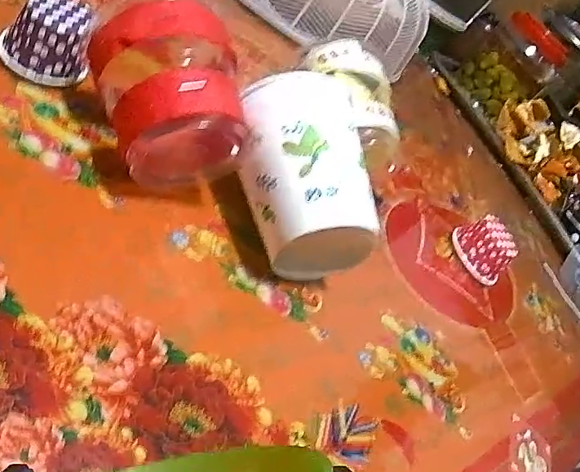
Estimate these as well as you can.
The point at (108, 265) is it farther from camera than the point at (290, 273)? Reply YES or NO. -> NO
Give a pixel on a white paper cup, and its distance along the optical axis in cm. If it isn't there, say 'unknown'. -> (307, 175), 25.9 cm
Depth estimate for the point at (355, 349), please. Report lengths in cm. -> 29.3
